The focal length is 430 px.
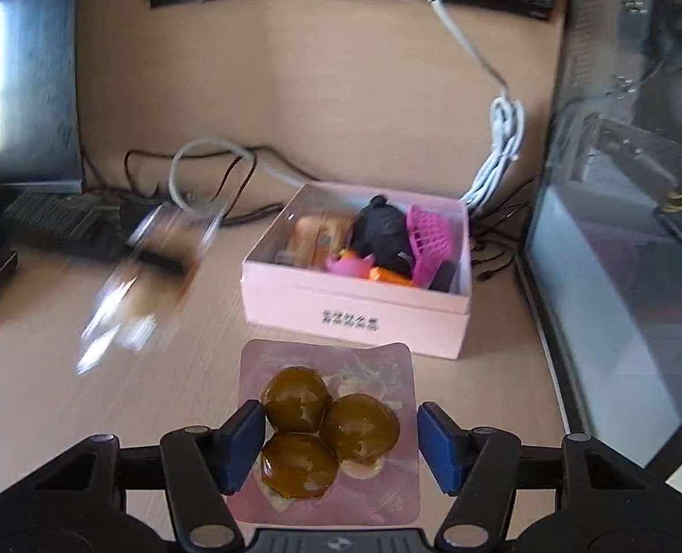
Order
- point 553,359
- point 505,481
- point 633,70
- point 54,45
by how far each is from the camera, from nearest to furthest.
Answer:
point 505,481 < point 633,70 < point 553,359 < point 54,45

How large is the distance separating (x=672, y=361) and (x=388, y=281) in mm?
234

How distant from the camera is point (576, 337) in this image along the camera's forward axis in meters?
0.30

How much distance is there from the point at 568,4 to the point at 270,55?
1.106 feet

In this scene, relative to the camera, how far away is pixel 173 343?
0.36 meters

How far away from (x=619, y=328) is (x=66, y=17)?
604 mm

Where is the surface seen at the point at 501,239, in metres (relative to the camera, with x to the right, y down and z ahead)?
(0.203, -0.049, 0.514)

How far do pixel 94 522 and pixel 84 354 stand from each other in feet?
1.15

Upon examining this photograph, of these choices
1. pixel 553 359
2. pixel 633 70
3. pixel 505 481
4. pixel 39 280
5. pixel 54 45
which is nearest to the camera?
pixel 505 481

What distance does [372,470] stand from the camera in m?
0.12

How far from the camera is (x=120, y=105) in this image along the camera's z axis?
1.681ft

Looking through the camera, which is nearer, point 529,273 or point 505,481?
point 505,481

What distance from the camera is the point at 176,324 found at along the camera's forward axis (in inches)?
15.05

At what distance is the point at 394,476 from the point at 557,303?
0.29 meters

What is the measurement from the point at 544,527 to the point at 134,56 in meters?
0.62

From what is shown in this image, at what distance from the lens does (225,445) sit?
93 mm

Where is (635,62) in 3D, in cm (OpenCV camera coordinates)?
(20.9, -15.8, 22.4)

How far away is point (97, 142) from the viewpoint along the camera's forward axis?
21.54 inches

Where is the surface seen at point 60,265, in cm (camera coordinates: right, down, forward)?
(-35.6, -2.0, 45.9)

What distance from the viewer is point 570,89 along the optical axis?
0.34 meters

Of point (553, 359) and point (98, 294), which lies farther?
point (98, 294)

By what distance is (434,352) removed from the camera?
1.171 feet

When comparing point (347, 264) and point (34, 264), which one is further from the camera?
point (34, 264)
